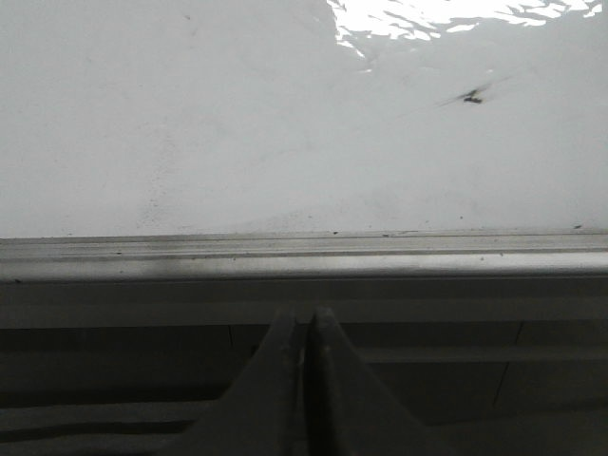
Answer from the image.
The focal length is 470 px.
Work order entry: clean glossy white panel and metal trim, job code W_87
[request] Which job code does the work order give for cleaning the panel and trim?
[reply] The job code is W_87.
[request] Estimate the camera's range to the point at (304, 256). I need it in inches. Format: JSON
[reply] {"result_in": 8.1}
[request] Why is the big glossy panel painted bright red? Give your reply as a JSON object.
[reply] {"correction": "The big glossy panel is not red; it is white or pale grey."}
[request] how far away is the point at (123, 258) from the camera in this shot
I need it in inches. Format: JSON
[reply] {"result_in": 8.1}
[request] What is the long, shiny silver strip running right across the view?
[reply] A metal edge or trim
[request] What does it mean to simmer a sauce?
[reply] Cook it gently just below boiling
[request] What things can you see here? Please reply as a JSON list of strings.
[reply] ["glossy white surface", "silver metal edge strip", "dark smudge", "small dark specks", "dark blurry shape at the bottom"]
